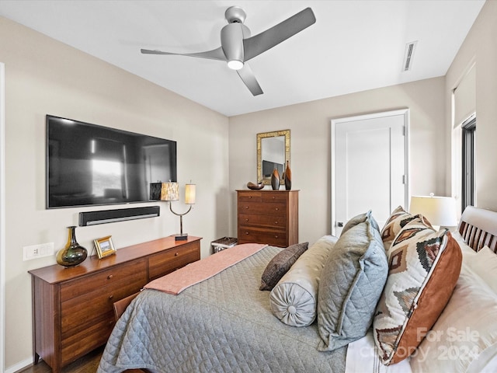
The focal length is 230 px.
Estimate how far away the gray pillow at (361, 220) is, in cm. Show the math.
Endpoints: (341, 232), (379, 229)
Real size ≈ 27.6 cm
Size in the image = √((379 − 341)² + (232 − 229)²) = 38 px
Depth = focal length × real size ÷ size in the image = 230 × 27.6 ÷ 38 = 167.1 cm
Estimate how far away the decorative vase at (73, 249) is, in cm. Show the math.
Endpoints: (71, 225), (71, 267)
Real size ≈ 34.1 cm
Size in the image = 267 − 225 = 42 px
Depth = focal length × real size ÷ size in the image = 230 × 34.1 ÷ 42 = 186.7 cm
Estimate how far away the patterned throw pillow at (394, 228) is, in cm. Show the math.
Endpoints: (417, 214), (385, 250)
Real size ≈ 32.2 cm
Size in the image = √((417 − 385)² + (250 − 214)²) = 48 px
Depth = focal length × real size ÷ size in the image = 230 × 32.2 ÷ 48 = 154.3 cm
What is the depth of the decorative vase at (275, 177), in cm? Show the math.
Endpoints: (275, 168), (275, 190)
Real size ≈ 33.2 cm
Size in the image = 190 − 168 = 22 px
Depth = focal length × real size ÷ size in the image = 230 × 33.2 ÷ 22 = 347.1 cm
